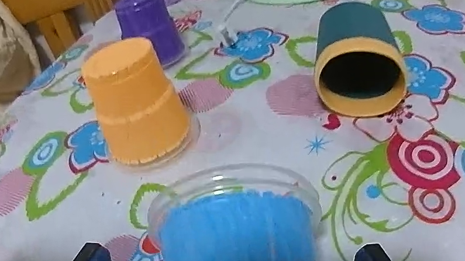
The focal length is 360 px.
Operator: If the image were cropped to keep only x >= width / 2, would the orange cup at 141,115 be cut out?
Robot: yes
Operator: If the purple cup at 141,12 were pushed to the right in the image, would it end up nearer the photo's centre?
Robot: yes
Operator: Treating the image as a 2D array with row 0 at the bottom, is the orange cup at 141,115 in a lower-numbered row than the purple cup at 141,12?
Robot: yes
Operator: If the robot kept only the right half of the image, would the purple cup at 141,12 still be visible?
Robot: no
